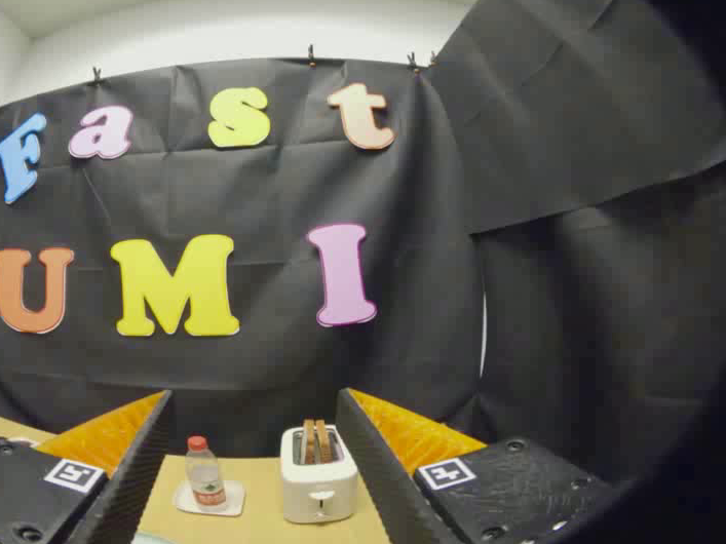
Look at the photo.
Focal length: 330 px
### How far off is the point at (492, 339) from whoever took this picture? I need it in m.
Looks like 0.857 m.

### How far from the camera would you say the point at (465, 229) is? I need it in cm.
It's roughly 92.9 cm from the lens.

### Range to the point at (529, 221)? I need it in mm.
Depth: 716 mm.

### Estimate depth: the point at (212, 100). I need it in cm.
The camera is 84.4 cm from the point at (212, 100).

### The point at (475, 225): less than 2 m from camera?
Yep.

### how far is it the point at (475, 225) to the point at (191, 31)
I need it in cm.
Estimated: 149.0 cm.

